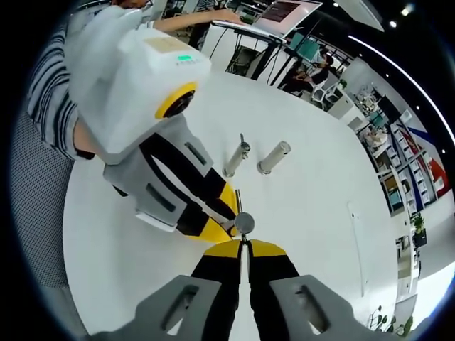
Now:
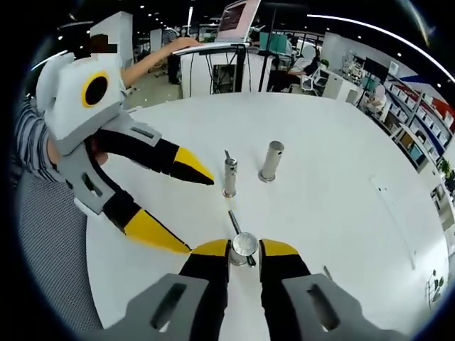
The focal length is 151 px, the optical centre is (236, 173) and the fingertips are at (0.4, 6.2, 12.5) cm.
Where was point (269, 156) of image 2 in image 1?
[275, 152]
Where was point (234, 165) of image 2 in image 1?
[247, 150]
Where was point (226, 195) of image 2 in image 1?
[225, 174]
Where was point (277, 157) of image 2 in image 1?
[281, 156]
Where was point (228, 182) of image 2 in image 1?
[233, 163]
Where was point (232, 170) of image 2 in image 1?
[244, 154]
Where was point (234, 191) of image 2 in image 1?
[233, 172]
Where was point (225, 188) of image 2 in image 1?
[226, 167]
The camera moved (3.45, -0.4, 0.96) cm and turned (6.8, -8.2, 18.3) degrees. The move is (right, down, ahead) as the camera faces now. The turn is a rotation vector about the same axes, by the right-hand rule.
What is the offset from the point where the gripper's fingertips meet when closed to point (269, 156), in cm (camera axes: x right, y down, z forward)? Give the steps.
Match in image 1: (275, 152)
Lens distortion: small
Without the rotation = (275, 152) rotated by (-6.8, 8.2, -18.3) degrees = (292, 154)
Parallax in x = 292 − 269 = 23 px
Pixels from centre = 292 − 236 = 56 px
Depth = (focal length × move right − pixels from centre × move ahead) / parallax = (151 × 3.45 − 56 × 0.96) / 23 = (520.95 − 53.76) / 23 = 467.19 / 23 = 20.3 cm
Right of the camera ≈ 4.6 cm
Down from the camera ≈ -2.4 cm
Offset = (right, down, depth) − fingertips = (4.6, -2.4, 20.3) − (0.4, 6.2, 12.5) = (4.2, -8.6, 7.8) cm
Between the fingers? no
